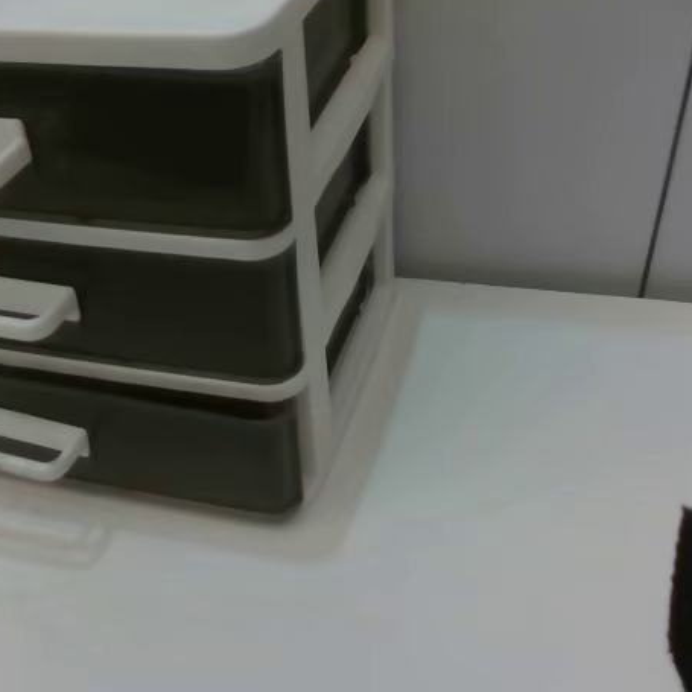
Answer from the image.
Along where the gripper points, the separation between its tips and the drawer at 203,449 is 32.9 centimeters.
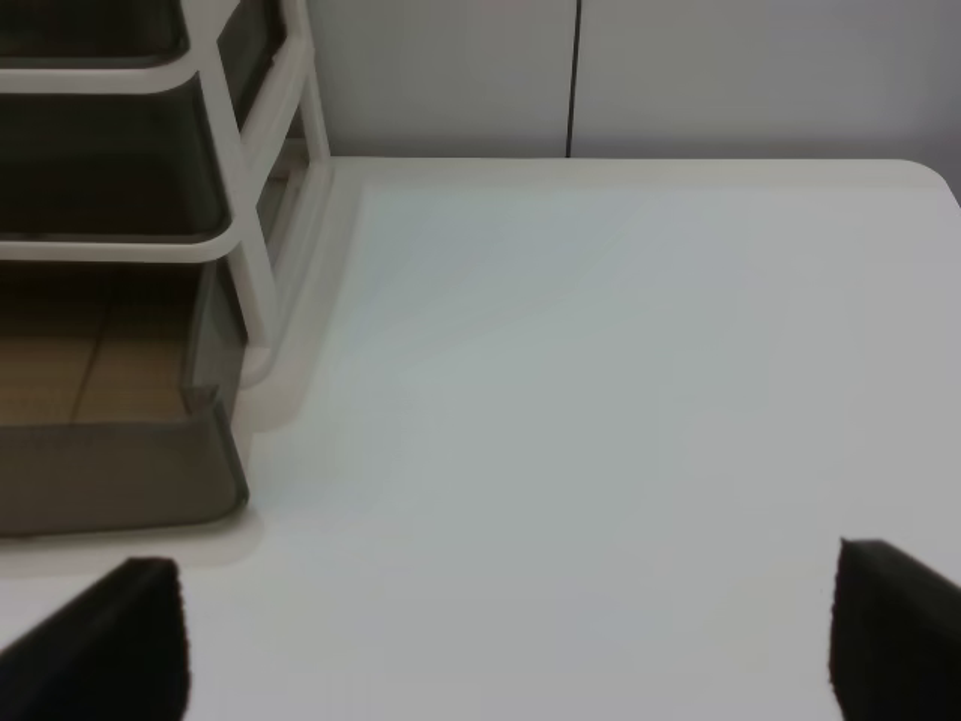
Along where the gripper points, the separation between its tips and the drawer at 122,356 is 34.4 centimeters.
